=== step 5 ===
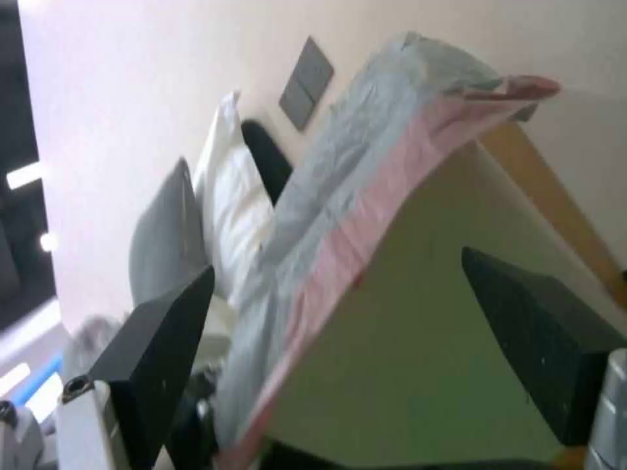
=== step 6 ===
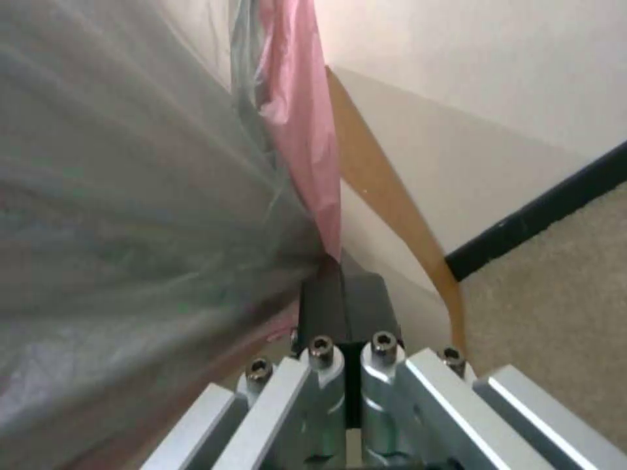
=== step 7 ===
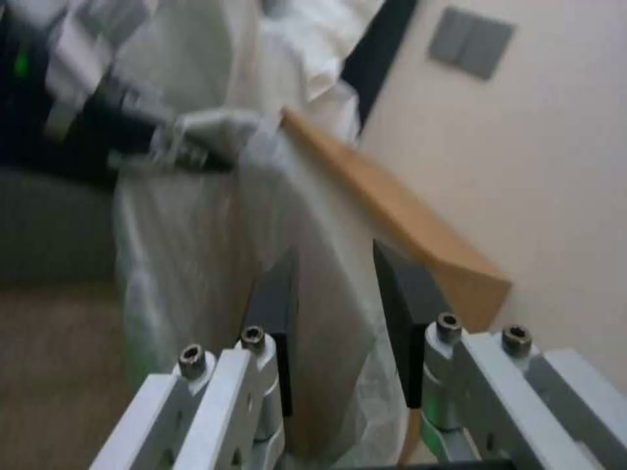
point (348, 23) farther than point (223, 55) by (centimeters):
29.9
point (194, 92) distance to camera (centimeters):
52.5
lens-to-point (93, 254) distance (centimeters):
62.7
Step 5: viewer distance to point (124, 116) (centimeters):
137.2
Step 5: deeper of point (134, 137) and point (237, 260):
point (134, 137)
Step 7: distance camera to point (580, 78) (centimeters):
55.9
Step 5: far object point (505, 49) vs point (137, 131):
point (137, 131)
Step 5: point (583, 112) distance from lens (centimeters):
54.7
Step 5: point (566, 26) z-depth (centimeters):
52.0
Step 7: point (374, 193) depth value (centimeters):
46.3
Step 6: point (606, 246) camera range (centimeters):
49.0
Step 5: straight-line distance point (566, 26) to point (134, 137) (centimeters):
149.1
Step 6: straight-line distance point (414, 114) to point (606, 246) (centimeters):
34.2
